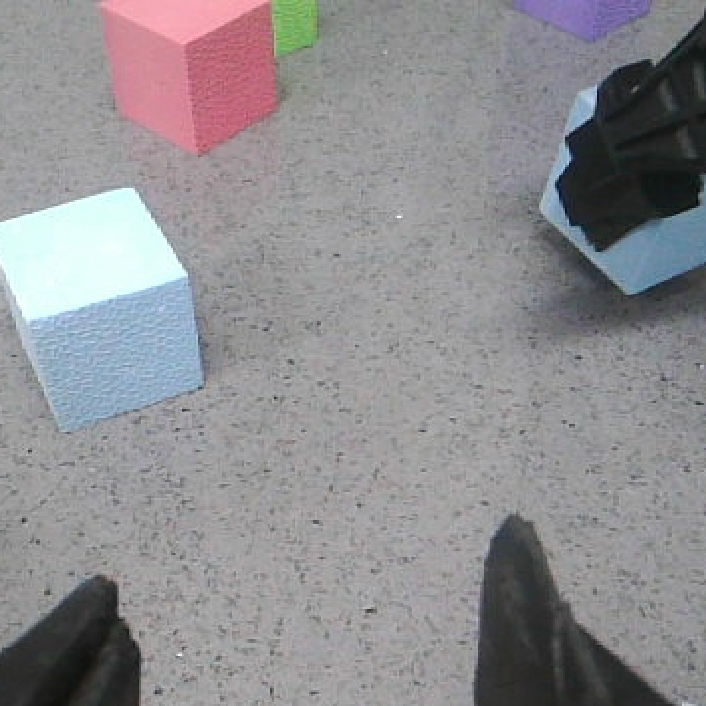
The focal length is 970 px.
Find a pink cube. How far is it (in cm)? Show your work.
Position in the image: (193, 60)
Opposite edges: (114, 77), (274, 77)
Size in pixels = 274 - 114 = 160 px
Physical size: about 8.2 cm
Distance from the camera = focal length * physical size / size in pixels = 970 * 8.2 / 160 = 49.7 cm
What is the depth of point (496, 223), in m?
0.46
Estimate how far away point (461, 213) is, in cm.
46.6
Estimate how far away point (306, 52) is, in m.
0.57
